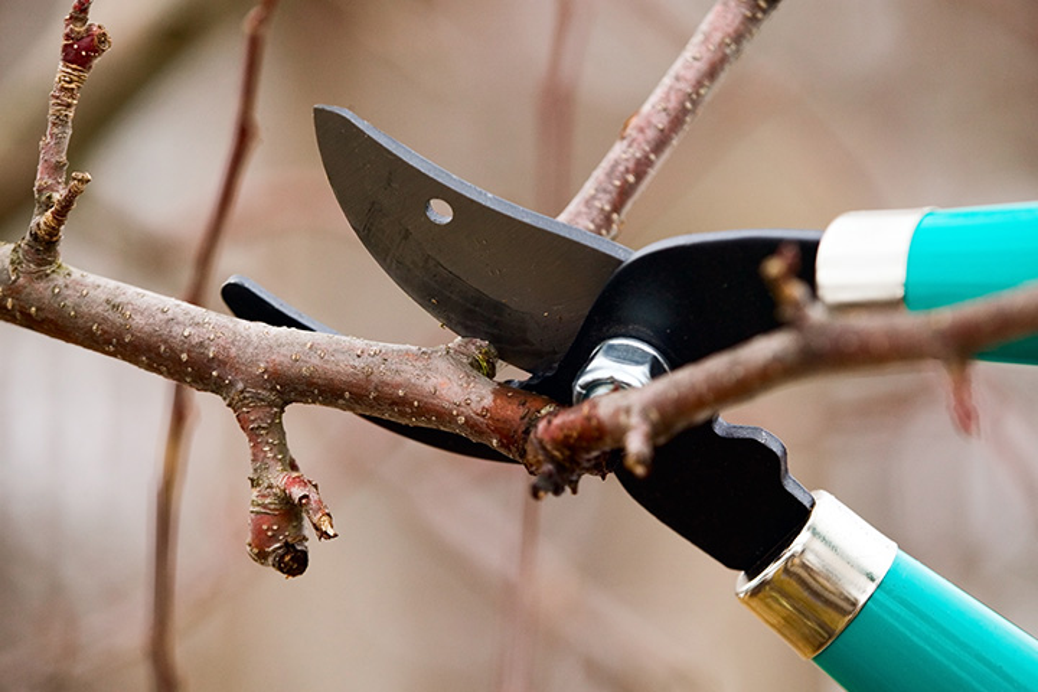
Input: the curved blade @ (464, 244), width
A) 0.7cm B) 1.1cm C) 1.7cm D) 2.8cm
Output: D
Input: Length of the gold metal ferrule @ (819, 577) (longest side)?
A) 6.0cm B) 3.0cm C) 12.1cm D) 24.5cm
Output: B
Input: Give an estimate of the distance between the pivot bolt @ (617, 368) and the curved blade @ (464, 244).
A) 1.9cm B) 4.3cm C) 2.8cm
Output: B
